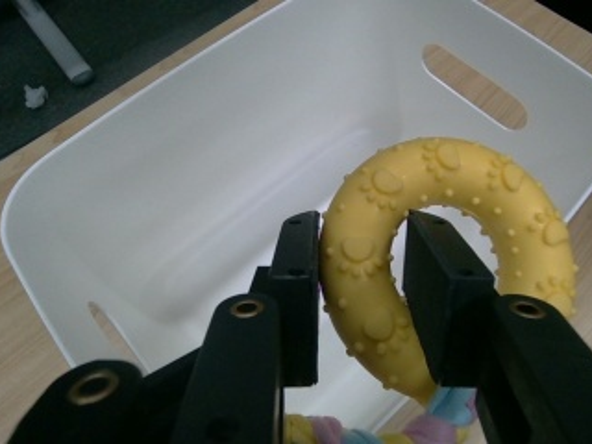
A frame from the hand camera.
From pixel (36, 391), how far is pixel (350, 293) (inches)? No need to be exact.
12 in
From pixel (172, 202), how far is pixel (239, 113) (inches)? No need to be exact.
3 in
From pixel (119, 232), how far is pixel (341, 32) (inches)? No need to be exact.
7 in
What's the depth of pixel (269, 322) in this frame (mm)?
66 mm
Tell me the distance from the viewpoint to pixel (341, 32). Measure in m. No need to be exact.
0.26 m
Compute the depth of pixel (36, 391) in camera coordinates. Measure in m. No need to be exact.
0.29 m
